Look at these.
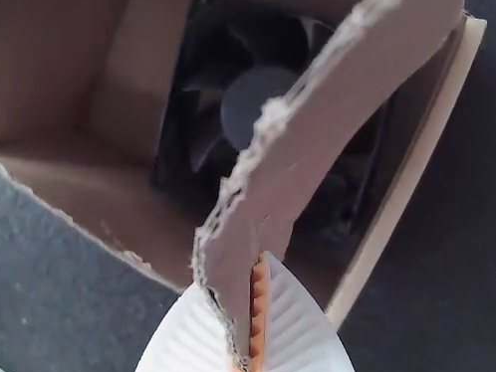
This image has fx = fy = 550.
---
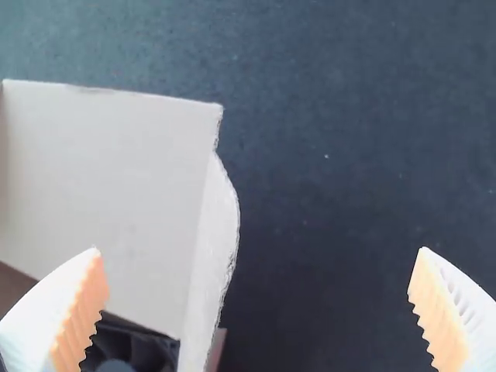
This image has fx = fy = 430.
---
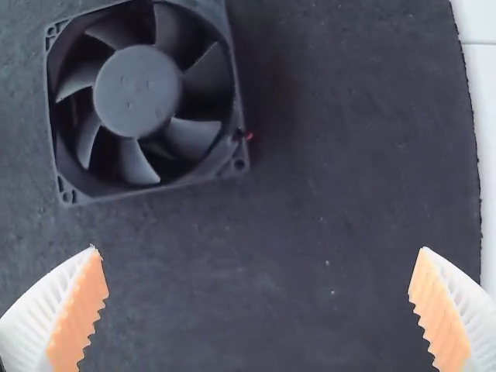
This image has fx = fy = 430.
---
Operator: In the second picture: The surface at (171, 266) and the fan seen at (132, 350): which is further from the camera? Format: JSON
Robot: {"value": "fan seen at (132, 350)"}
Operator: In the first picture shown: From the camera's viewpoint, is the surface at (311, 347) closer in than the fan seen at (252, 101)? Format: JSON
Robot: {"value": true}
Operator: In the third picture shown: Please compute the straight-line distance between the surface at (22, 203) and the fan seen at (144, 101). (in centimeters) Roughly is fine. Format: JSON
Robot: {"value_cm": 11}
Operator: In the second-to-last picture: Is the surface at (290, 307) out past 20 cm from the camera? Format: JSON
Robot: {"value": true}
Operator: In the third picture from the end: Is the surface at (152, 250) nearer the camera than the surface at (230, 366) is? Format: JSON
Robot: {"value": false}
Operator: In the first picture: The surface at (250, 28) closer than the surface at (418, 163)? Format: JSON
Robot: {"value": false}
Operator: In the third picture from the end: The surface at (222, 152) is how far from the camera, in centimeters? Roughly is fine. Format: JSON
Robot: {"value_cm": 25}
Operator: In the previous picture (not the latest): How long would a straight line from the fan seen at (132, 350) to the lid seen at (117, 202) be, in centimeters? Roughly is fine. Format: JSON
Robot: {"value_cm": 13}
